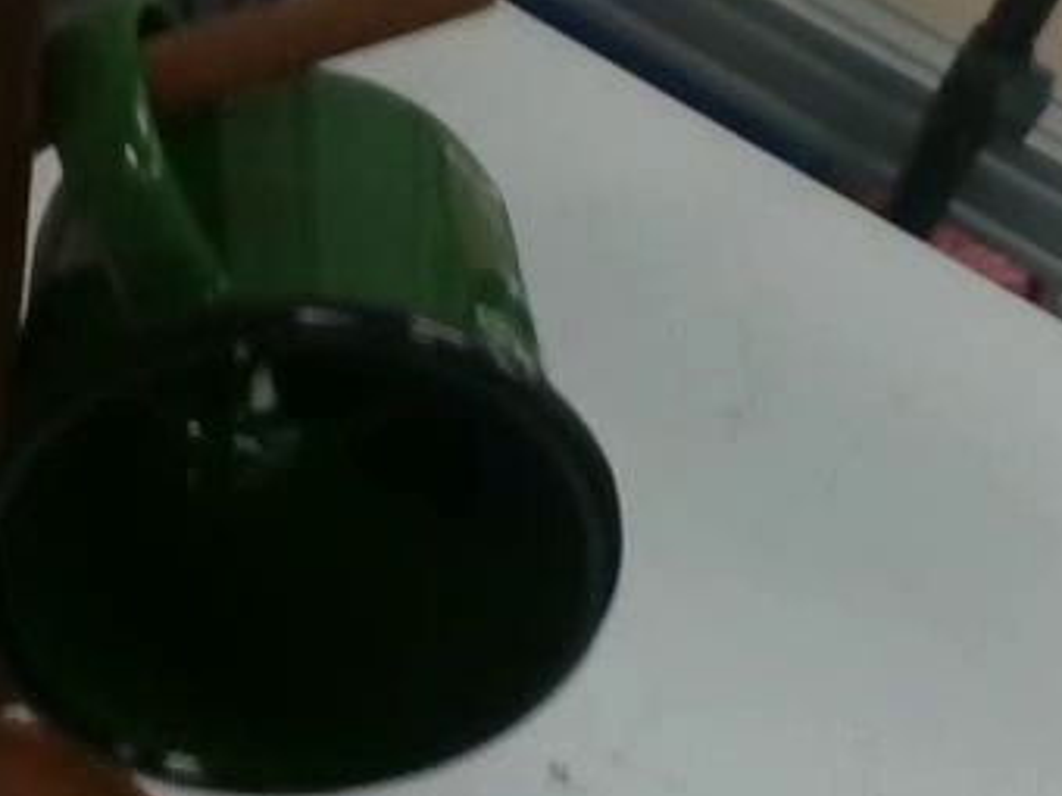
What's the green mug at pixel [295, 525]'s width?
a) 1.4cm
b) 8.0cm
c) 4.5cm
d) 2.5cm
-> b)
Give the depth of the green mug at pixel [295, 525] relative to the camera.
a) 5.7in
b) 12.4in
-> b)
